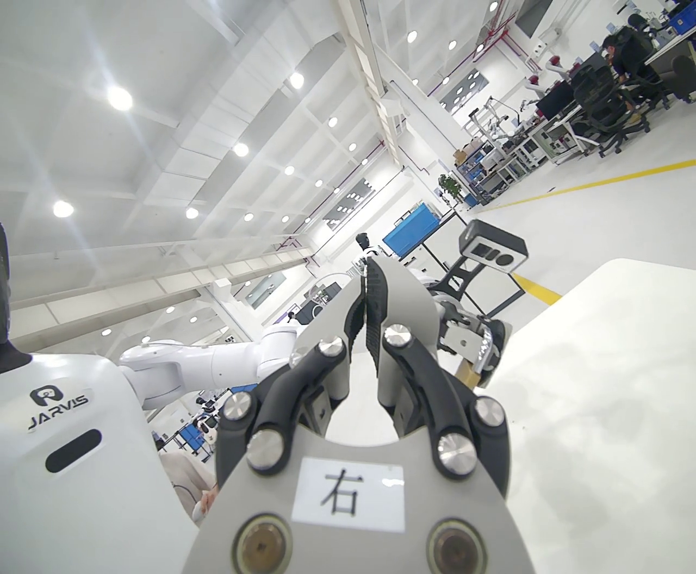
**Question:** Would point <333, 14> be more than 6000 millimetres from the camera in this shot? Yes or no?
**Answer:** No

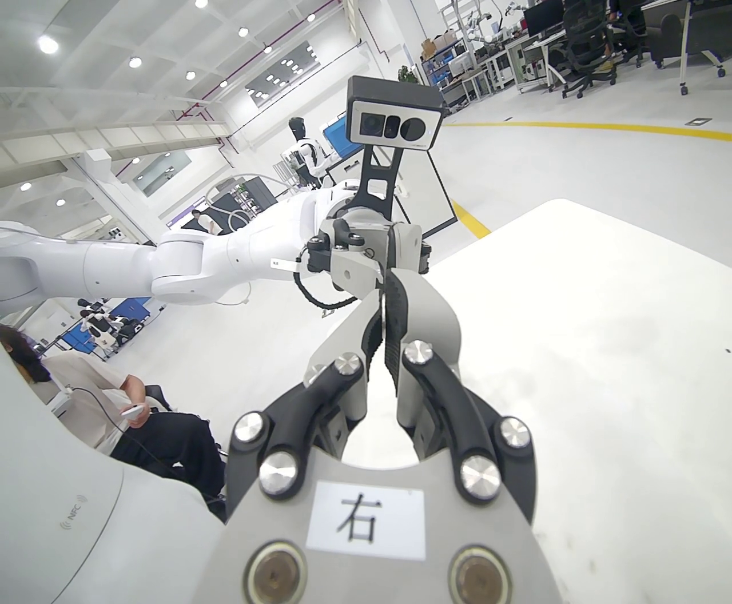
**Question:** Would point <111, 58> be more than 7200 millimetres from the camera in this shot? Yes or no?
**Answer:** No

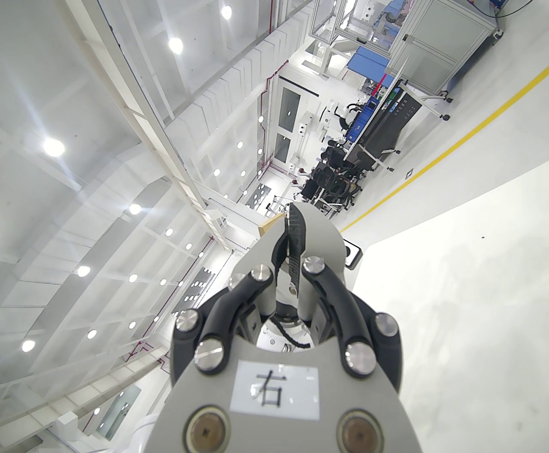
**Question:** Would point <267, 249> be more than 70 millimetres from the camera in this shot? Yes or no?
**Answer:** Yes

